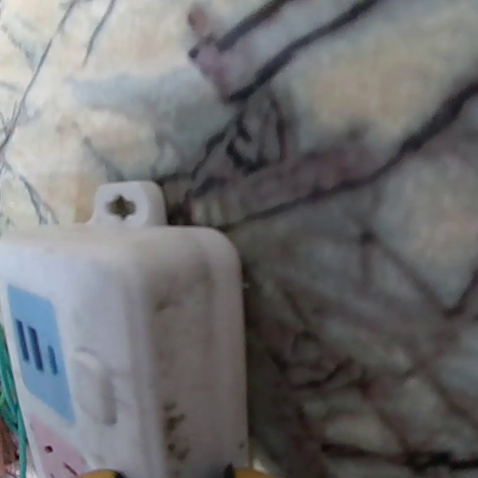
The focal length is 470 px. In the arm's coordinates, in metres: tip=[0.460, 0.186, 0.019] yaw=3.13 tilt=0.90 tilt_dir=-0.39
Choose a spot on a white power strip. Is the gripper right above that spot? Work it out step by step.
White power strip: at (124, 307)
Going straight down, the gripper lands at: (192, 451)
Offset right in the picture ≈ -0.005 m
Offset up in the picture ≈ 0.035 m
Picture right, in the arm's axes = (cos(yaw), sin(yaw)) = (cos(3.13), sin(3.13)) = (-1.000, 0.012)
Picture up, in the arm's axes = (-sin(yaw), cos(yaw)) = (-0.012, -1.000)
Move = offset right × picture right + offset up × picture up = -0.005 × (-1.000, 0.012) + 0.035 × (-0.012, -1.000) = (0.005, -0.035) m
Target = tip + move = (0.460, 0.186) + (0.005, -0.035) = (0.465, 0.151) m
Length of the move = √(0.005² + (-0.035)²) = 0.035 m
Lined up (within 0.02 m)? 0.035 ≥ 0.02, so no
